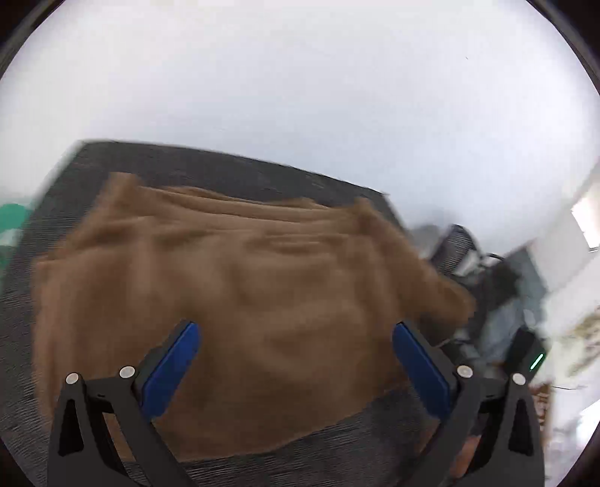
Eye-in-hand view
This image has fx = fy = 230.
Q1. Please identify which of the brown fleece garment at (233,285) and the dark patterned table at (210,169) is nearest the camera.
A1. brown fleece garment

Q2. which of the point at (259,103) and the point at (134,321) does the camera see from farther away
A2. point at (259,103)

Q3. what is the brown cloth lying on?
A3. it's lying on a dark grey textured surface.

Q4. depth of the point at (359,284)
(Unit: cm) Leave out the unit.
A4. 25.2

Q5. in the picture how much farther away the point at (323,74) is than the point at (349,333)
(Unit: cm) Leave out the unit.
A5. 7.2

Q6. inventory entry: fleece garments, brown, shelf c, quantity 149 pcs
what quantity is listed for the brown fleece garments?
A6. 149 pcs

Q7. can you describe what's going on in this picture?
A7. a brown, soft-looking piece of clothing is spread out on a dark grey textured surface, with a black two-fingered gripper reaching in from the bottom. behind it is a plain pale area. the right side has a blurry background with some dark items and clutter.

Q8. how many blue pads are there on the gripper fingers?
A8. two blue pads

